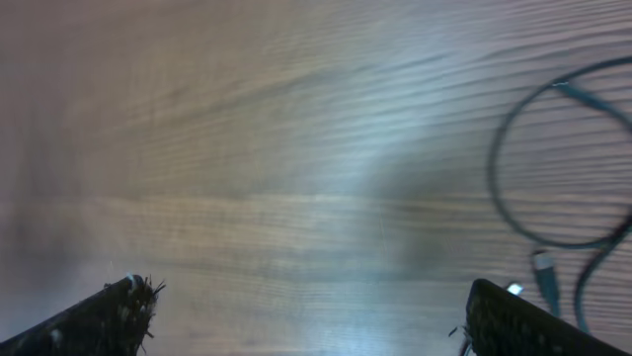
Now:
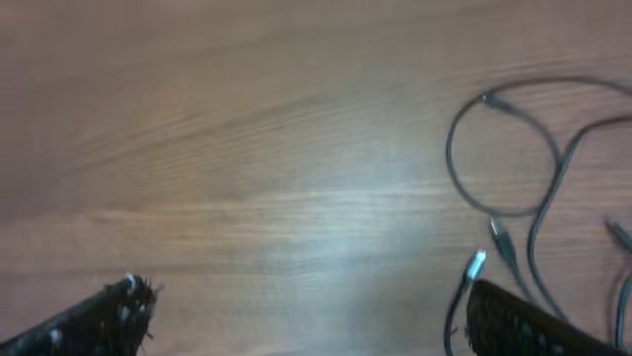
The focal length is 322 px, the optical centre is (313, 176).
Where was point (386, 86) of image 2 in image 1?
[418, 58]
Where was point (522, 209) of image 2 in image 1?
[582, 239]
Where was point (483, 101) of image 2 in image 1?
[556, 87]
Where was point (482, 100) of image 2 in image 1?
[555, 86]
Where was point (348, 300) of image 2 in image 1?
[355, 314]
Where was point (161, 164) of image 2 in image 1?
[152, 150]
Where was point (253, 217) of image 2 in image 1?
[254, 217]
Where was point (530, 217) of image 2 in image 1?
[591, 250]
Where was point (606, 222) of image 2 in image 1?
out of view
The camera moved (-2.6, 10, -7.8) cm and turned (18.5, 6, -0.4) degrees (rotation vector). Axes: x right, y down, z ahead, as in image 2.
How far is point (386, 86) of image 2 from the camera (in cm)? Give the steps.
Match in image 1: (418, 58)
Lens distortion: small
Corrected for the turn = (418, 58) rotated by (-18.5, -6, 0.4) degrees = (377, 169)
Parallax in y = 169 - 86 = 83 px
Pixels from centre = 169 - 176 = -7 px
Depth = (focal length * move down - pixels from centre * move ahead) / parallax = (322 * 10 - (-7) * (-7.8)) / 83 = (3220 - 54.6) / 83 = 3165.4 / 83 = 38.1 cm
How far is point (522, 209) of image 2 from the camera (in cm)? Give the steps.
Match in image 1: (582, 239)
Lens distortion: small
Corrected for the turn = (582, 239) rotated by (-18.5, -6, 0.4) degrees = (556, 350)
Parallax in y = 350 - 209 = 141 px
Pixels from centre = 350 - 176 = 174 px
Depth = (focal length * move down - pixels from centre * move ahead) / parallax = (322 * 10 - 174 * (-7.8)) / 141 = (3220 - (-1357.2)) / 141 = 4577.2 / 141 = 32.5 cm
